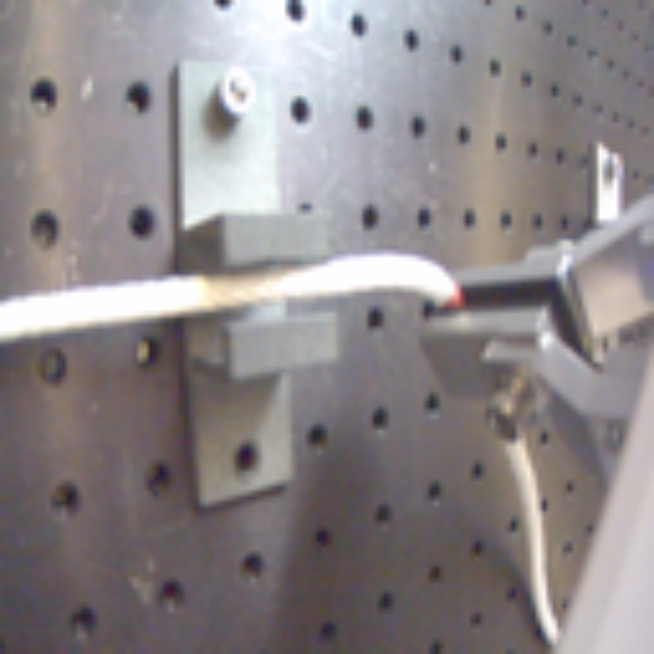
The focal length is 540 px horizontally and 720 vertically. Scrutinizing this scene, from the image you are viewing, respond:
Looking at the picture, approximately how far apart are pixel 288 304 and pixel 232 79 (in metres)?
0.050

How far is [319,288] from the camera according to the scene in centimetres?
13.1

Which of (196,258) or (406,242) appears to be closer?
(196,258)

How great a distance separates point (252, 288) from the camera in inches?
4.91

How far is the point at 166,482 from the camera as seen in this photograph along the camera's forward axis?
0.135 meters

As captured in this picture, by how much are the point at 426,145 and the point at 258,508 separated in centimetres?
10.9

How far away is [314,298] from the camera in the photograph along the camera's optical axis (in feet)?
0.519

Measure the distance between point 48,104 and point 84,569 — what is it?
0.091m

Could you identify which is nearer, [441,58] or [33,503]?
[33,503]

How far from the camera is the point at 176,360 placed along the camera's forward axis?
134 mm

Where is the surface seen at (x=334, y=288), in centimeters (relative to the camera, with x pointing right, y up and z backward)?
(0.1, 0.8, -13.3)

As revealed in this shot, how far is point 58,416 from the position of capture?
0.116 m

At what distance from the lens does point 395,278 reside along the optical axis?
0.136 m

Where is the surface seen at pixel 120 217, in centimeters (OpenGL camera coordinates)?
(-5.2, 2.1, -12.4)

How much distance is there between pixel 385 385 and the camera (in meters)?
0.175

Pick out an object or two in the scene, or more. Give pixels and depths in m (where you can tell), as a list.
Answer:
- cable (155, 304)
- fixture (247, 304): 0.125 m

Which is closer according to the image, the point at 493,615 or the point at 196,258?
the point at 196,258
